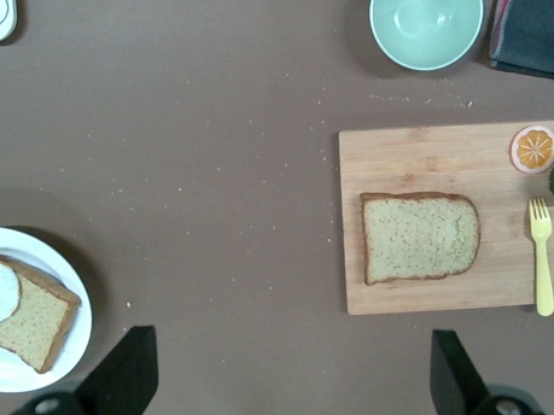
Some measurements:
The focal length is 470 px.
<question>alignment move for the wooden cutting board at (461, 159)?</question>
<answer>You'd go 17 cm right and 3 cm up.</answer>
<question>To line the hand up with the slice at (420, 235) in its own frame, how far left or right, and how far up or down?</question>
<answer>It's 12 cm right and 6 cm down.</answer>
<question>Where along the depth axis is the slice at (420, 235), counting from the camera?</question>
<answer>It's 56 cm away.</answer>
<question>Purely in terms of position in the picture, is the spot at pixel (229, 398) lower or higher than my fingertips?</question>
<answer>In the picture, the spot at pixel (229, 398) appears lower than the fingertips.</answer>
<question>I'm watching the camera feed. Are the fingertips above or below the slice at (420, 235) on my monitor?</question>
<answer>The fingertips appear below the slice at (420, 235) in the picture.</answer>
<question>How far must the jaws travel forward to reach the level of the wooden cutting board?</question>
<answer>The wooden cutting board: 40 cm.</answer>
